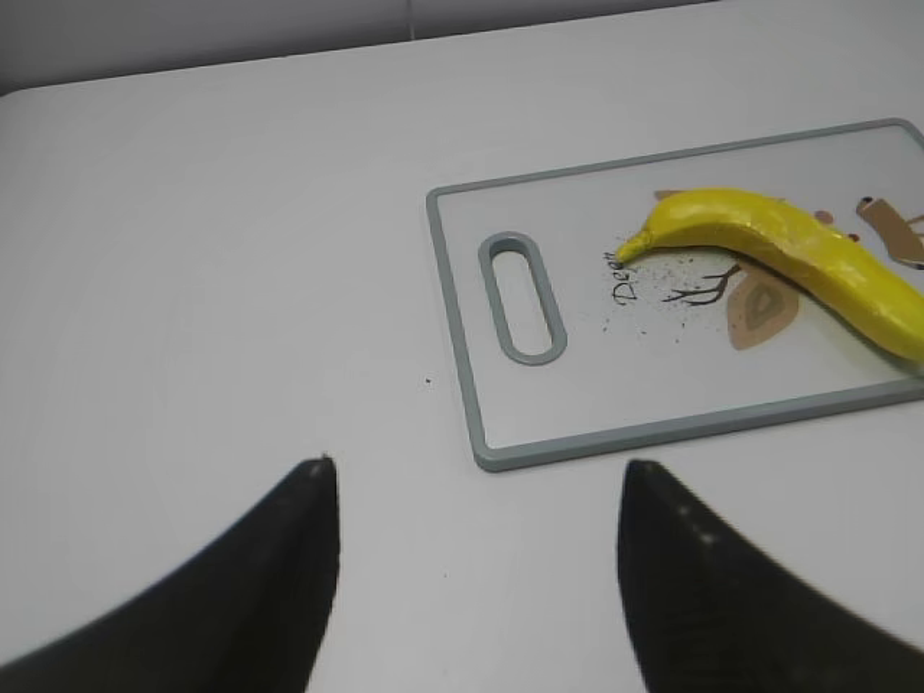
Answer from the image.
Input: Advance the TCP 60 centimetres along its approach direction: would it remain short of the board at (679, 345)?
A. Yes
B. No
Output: B.
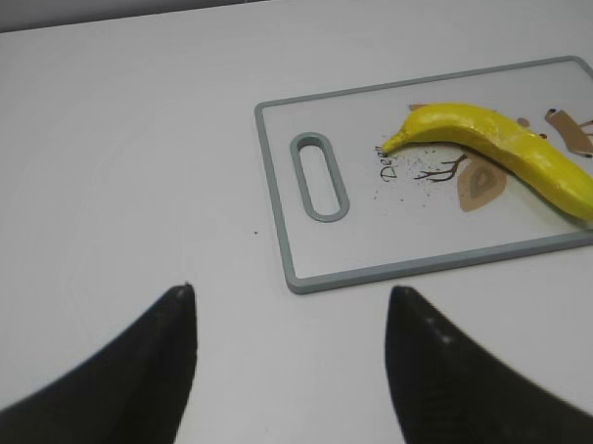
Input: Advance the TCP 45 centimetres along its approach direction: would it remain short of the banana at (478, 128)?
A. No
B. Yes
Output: A.
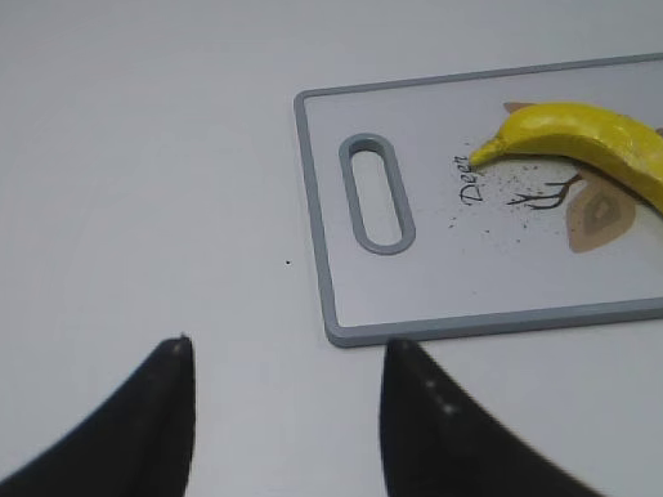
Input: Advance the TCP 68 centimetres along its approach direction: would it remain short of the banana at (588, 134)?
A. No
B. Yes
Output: A.
